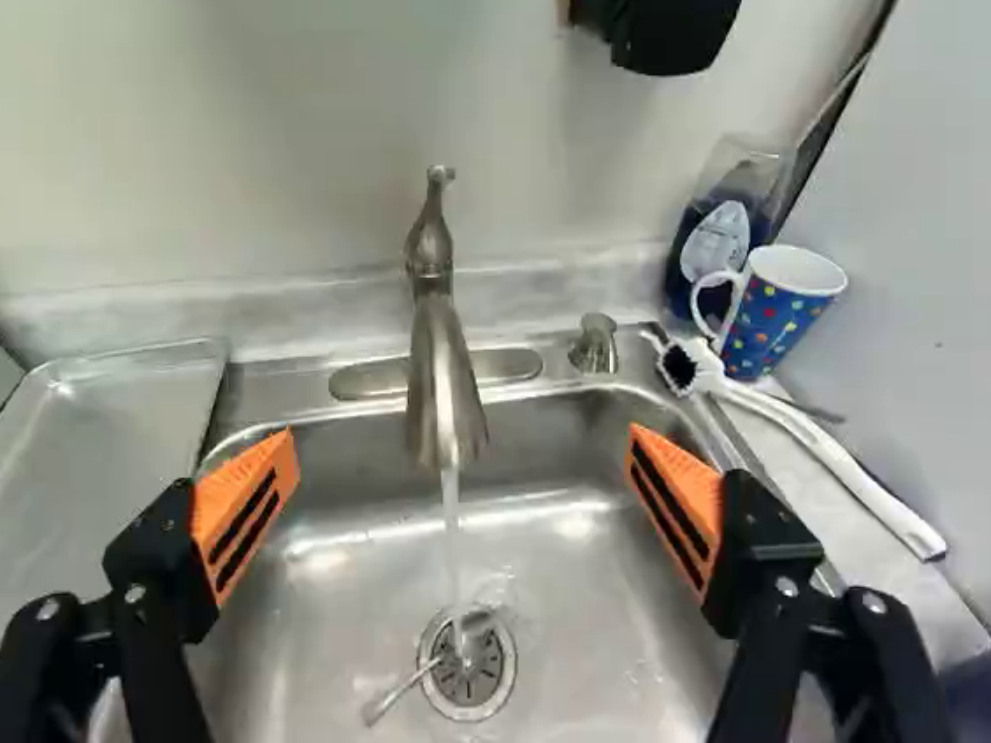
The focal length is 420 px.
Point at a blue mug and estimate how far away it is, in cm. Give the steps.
Pixel: (786, 283)
Opposite edges: (726, 271), (800, 336)
Span in pixels = sqrt((800 - 726)^2 + (336 - 271)^2) = 98 px
Physical span ≈ 9.9 cm
Distance = focal length * physical span / span in pixels = 420 * 9.9 / 98 = 42.4 cm
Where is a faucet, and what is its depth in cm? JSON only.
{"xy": [447, 427], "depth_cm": 24.1}
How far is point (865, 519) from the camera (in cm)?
37.5
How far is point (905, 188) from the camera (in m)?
0.352
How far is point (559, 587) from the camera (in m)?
0.524
